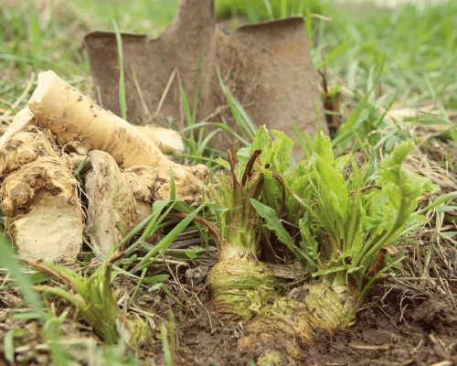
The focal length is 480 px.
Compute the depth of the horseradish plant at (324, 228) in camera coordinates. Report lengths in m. About 0.349 meters
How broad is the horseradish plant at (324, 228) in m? About 0.178 meters
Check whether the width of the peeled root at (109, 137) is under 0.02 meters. No
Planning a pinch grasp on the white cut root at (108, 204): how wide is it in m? About 0.048 meters
